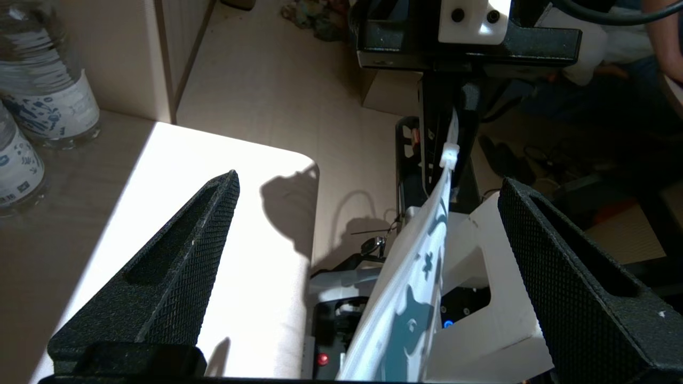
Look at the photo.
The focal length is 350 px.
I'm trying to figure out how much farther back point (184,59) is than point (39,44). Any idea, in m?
1.187 meters.
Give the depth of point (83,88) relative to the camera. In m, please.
0.335 meters.
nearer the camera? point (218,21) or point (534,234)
Point (534,234).
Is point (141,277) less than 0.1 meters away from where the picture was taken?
Yes.
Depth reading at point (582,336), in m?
0.082 meters.
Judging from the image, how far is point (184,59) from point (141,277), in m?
1.638 meters.
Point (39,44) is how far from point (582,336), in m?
0.401 meters.
